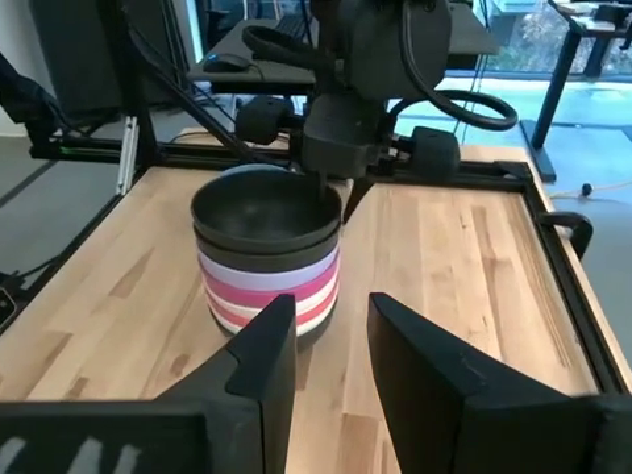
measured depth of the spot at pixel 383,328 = 89 millimeters.
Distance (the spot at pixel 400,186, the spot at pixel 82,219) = 1954 millimeters.
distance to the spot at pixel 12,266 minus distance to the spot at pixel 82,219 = -286 millimeters.
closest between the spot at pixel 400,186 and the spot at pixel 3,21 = The spot at pixel 400,186.
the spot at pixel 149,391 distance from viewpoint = 473 millimeters.
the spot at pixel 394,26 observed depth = 297 millimeters.
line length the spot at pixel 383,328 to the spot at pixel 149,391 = 461 millimeters.
